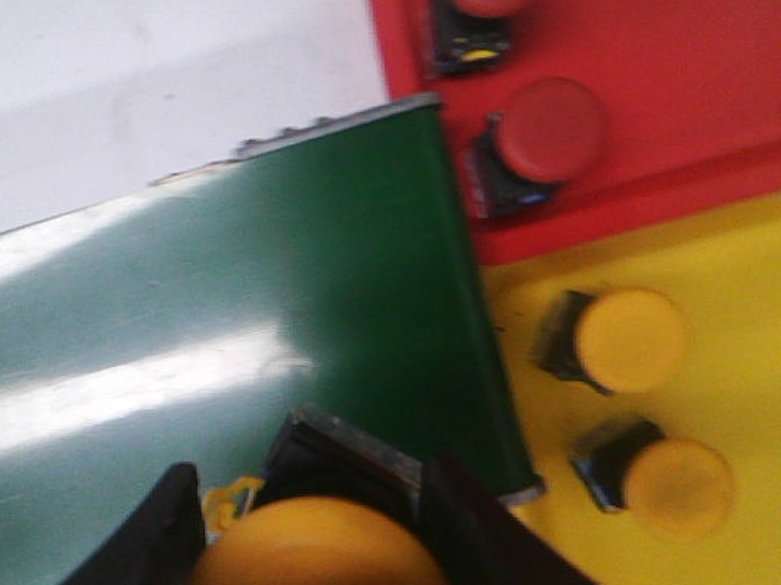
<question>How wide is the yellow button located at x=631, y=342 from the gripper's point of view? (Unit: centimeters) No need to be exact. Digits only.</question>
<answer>4</answer>
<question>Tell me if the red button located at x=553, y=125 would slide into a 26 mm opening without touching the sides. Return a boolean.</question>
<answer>false</answer>
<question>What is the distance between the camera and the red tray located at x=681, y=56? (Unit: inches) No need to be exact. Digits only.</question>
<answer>13</answer>
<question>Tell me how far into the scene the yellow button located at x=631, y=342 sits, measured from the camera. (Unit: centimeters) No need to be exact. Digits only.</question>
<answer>26</answer>
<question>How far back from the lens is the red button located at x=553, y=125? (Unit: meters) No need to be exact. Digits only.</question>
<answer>0.26</answer>
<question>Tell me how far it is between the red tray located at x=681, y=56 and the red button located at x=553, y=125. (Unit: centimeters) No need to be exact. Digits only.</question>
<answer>12</answer>
